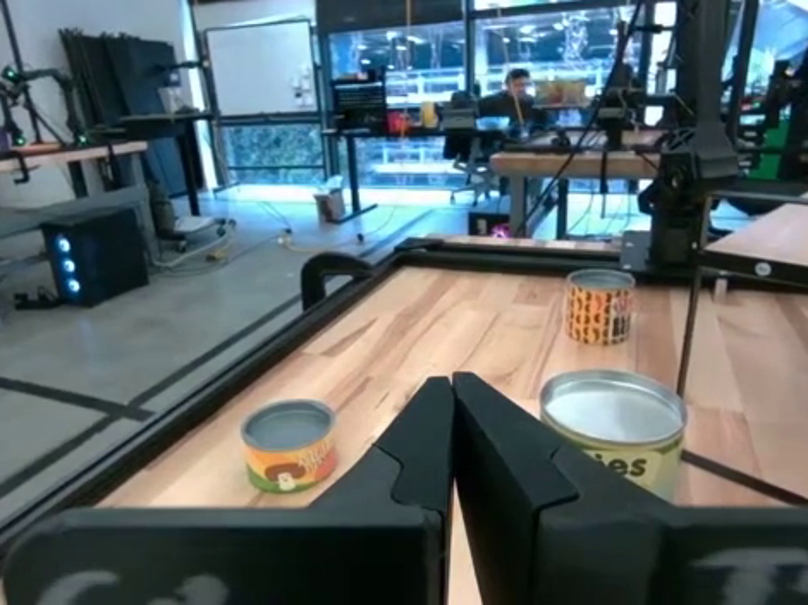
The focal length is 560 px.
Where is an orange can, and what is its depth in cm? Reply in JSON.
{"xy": [600, 287], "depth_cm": 53.0}
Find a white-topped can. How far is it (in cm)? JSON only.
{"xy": [611, 409], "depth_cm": 26.6}
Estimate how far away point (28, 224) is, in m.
2.854
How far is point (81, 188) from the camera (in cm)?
348.4
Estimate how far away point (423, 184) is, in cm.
447.5
